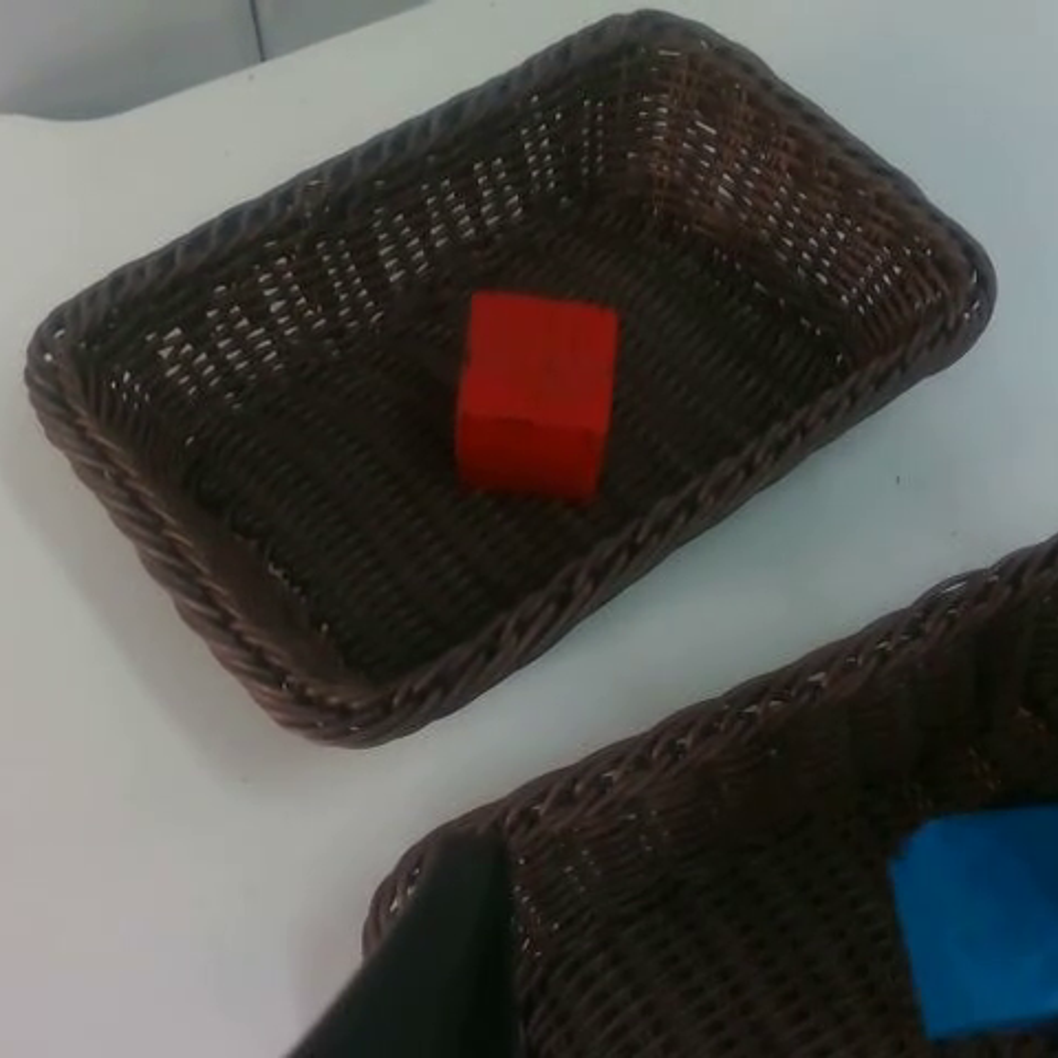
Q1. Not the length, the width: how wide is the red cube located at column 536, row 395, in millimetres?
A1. 50

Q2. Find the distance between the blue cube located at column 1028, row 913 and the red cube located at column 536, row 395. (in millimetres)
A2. 209

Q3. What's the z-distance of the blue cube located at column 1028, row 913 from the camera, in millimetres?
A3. 354

